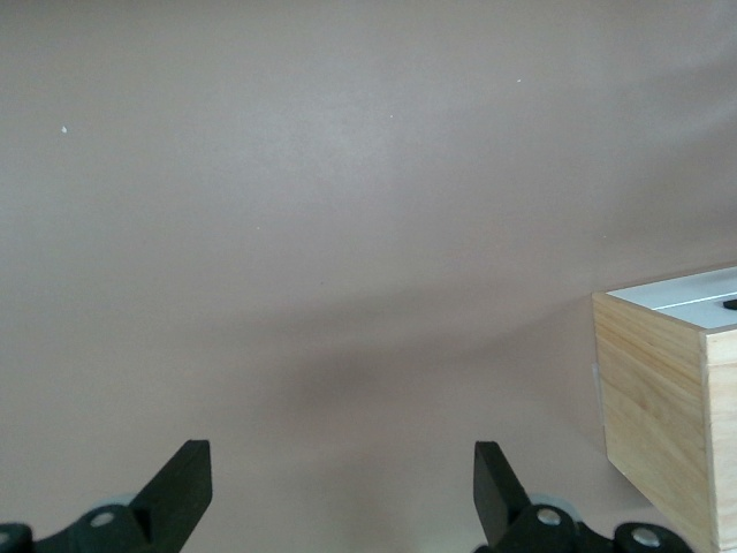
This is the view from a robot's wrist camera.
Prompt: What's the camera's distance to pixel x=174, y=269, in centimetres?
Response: 58.1 cm from the camera.

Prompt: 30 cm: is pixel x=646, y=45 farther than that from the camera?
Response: Yes.

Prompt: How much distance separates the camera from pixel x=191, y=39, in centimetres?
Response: It's 53.2 cm away.

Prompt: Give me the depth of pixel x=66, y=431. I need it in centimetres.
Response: It's roughly 61.3 cm from the lens.

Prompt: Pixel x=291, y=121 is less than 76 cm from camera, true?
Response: Yes.

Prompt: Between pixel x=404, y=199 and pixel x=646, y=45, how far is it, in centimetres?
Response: Roughly 35.7 cm.

